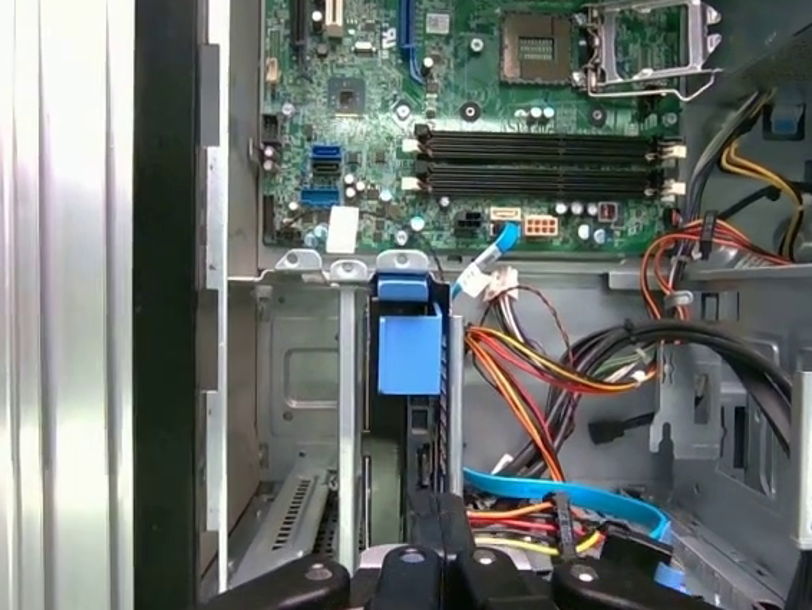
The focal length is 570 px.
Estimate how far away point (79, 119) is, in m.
0.338
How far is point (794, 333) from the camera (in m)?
0.239
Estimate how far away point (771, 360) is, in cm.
24.4
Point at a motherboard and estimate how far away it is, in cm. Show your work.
Location: (441, 101)
Edge pixels: (263, 101), (680, 101)
Apparent size = 680 − 263 = 417 px
Actual size ≈ 24.3 cm
Depth = focal length × actual size ÷ apparent size = 570 × 24.3 ÷ 417 = 33.2 cm
